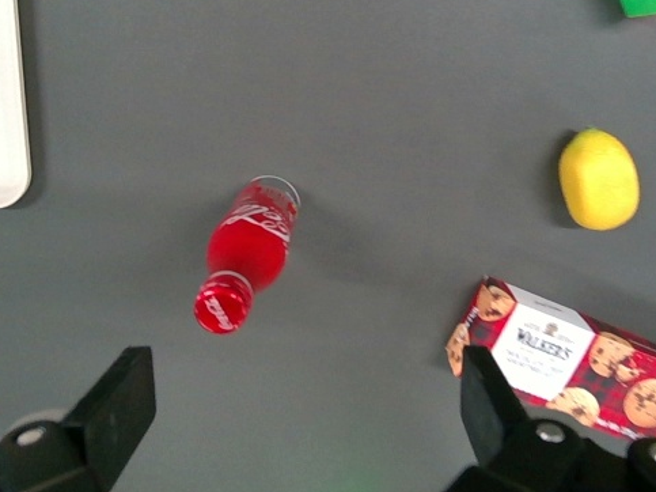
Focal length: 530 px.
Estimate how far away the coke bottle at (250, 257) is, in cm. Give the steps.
Physical span ≈ 5.0 cm
Opposite edges: (211, 238), (280, 272)
Span in the image = √((280 − 211)² + (272 − 238)²) = 77 px
Depth = focal length × physical span / span in the image = 530 × 5.0 / 77 = 34.4 cm
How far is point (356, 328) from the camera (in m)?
0.480
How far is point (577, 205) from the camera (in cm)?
41.6
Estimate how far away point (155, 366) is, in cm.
48.8
